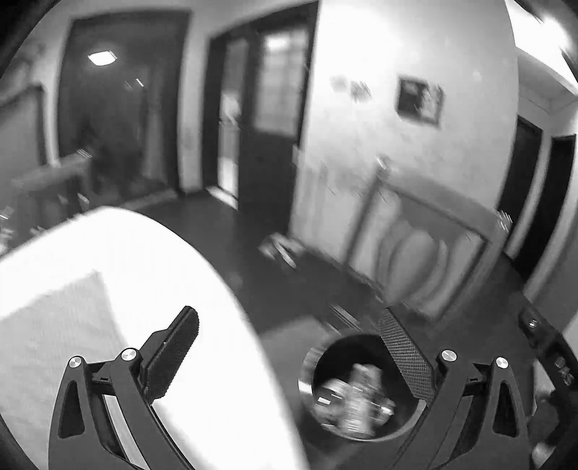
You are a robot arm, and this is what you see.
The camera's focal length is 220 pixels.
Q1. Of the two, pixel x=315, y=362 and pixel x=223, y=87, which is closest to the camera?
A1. pixel x=315, y=362

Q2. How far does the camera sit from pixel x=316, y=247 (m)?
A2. 1.79

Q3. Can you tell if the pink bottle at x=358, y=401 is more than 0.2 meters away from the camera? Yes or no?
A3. yes

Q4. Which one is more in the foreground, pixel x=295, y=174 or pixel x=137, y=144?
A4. pixel x=295, y=174

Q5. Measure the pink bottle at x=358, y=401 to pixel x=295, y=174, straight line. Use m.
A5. 1.57

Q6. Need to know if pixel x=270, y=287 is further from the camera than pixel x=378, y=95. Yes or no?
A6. yes

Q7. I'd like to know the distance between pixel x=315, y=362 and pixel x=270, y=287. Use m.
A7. 1.11

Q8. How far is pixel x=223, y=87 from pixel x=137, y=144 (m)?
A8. 1.28

